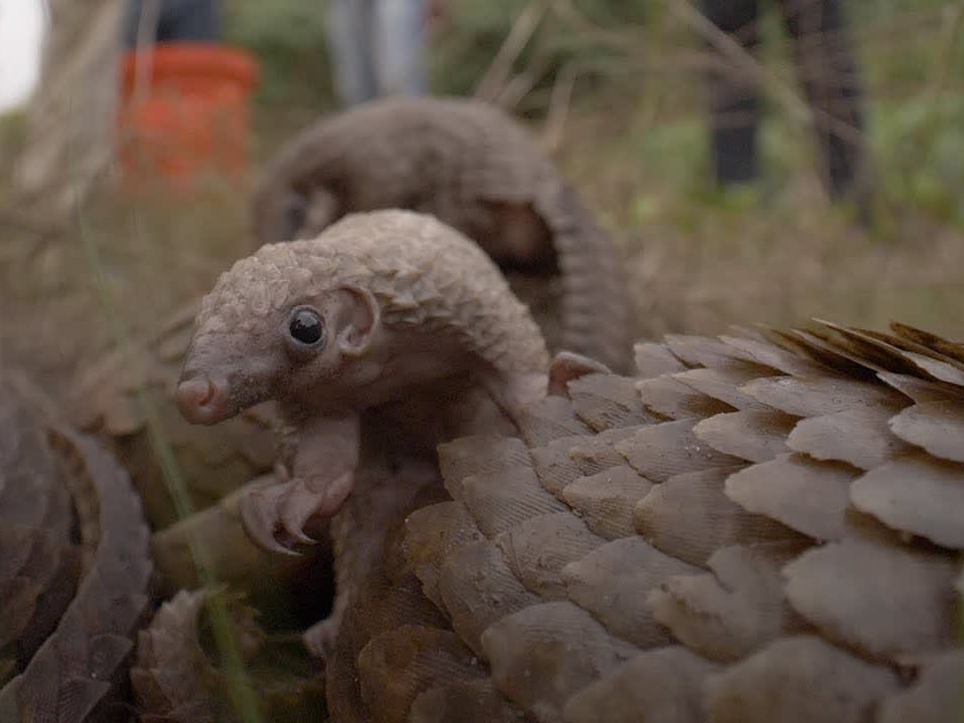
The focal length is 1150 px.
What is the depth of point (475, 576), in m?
0.643
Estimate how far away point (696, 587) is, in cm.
56.8
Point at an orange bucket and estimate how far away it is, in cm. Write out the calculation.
Position in the image: (184, 112)
Endpoints: (136, 187), (227, 46)
Size in pixels = sqrt((227 - 136)^2 + (187 - 46)^2) = 168 px
Actual size ≈ 34.0 cm
Distance = focal length * actual size / size in pixels = 1150 * 34.0 / 168 = 232.7 cm
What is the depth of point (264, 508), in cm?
65.8
